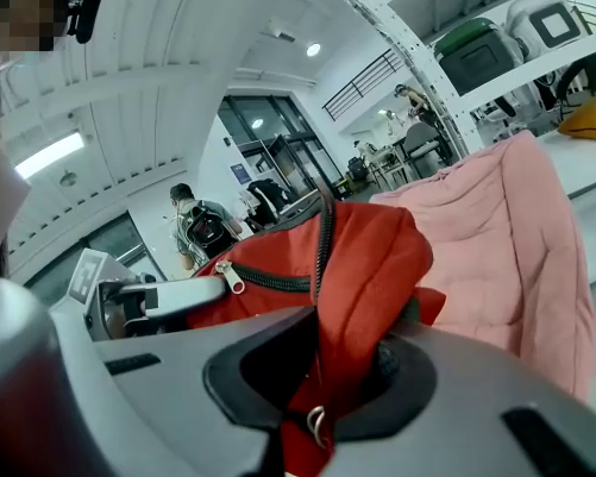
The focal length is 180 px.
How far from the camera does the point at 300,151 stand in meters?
4.640

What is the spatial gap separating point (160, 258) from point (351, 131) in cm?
634.4

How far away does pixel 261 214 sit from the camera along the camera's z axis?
320.5 centimetres

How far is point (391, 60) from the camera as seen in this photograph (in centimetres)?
322.8

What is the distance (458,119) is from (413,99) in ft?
9.688

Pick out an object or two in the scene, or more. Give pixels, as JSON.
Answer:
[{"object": "backpack", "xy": [362, 265]}, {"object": "pink seat", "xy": [509, 228]}]

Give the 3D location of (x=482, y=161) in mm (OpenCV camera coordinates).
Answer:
(498, -202, 307)

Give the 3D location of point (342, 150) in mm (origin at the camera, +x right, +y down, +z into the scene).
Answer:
(1357, -2796, 5143)

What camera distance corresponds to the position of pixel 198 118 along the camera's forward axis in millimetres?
1939

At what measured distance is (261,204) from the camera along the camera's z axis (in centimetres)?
323.7

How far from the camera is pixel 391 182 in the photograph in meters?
3.267

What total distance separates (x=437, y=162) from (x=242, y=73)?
16.282 ft

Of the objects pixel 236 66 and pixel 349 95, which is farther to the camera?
pixel 349 95

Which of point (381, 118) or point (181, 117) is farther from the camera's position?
point (381, 118)

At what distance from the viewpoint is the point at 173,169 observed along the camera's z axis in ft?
8.615

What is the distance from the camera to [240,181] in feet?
11.036

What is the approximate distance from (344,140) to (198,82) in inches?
192.83
